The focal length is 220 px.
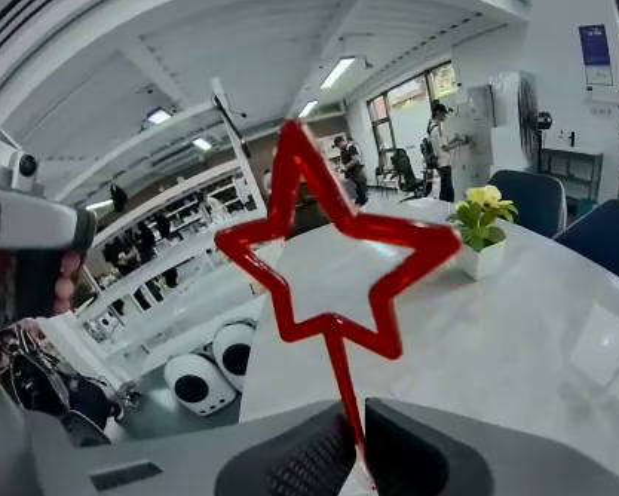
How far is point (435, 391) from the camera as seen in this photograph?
0.679 feet

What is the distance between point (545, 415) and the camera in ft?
0.378

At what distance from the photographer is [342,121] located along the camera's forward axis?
6.140m

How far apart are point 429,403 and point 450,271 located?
29.5 centimetres

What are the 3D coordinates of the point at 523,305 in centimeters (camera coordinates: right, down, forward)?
(34.4, 8.3, 25.4)

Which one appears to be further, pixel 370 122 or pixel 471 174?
pixel 370 122

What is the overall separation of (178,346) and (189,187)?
1.963 m

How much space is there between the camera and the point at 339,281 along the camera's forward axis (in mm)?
524

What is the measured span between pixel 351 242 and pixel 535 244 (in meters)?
0.524

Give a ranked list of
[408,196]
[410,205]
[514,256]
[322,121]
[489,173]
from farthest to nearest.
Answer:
[322,121] > [408,196] > [489,173] > [410,205] > [514,256]

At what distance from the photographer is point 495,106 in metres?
2.293

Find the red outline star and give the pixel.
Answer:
[334,253]

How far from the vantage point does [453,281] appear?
374 mm

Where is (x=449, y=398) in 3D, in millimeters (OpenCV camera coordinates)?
(158, 175, 191)

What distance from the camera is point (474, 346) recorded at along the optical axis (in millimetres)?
236

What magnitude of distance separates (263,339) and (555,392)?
474mm

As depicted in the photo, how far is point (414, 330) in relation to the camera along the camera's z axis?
30.7 cm

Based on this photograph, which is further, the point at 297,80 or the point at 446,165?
the point at 297,80
